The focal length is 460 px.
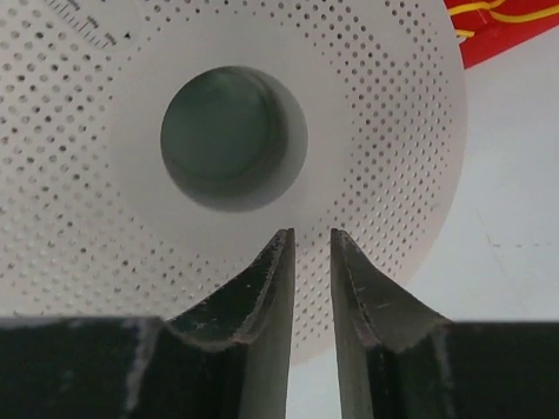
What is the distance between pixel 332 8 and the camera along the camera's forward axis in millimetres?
167

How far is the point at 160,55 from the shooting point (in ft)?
0.510

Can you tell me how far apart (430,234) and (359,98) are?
70mm

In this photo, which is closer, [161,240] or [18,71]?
[18,71]

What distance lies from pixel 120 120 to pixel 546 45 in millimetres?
255

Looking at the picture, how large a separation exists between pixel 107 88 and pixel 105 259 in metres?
0.060

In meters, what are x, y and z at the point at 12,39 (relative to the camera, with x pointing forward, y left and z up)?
(0.144, 0.082, 0.052)

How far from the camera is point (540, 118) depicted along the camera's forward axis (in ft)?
0.919

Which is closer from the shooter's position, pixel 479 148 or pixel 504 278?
pixel 479 148

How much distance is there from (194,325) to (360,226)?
0.410 ft

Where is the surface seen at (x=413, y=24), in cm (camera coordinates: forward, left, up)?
(17.4, -5.3, 7.3)

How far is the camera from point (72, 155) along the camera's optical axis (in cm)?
15.7

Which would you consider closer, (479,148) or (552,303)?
(479,148)

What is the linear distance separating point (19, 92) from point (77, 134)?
0.021 m

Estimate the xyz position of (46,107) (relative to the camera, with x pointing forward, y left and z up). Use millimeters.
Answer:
(151, 75, 33)

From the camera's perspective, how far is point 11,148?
5.99 inches

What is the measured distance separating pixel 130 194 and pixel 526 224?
0.844 feet

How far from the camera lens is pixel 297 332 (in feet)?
0.651

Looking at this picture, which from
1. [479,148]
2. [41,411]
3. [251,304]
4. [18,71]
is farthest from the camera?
[479,148]

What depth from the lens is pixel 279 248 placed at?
0.399 feet

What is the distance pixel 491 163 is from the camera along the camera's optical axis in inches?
10.98

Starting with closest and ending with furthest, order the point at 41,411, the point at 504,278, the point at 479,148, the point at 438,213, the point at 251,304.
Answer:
the point at 41,411 < the point at 251,304 < the point at 438,213 < the point at 479,148 < the point at 504,278

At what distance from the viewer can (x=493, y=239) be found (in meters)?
0.295
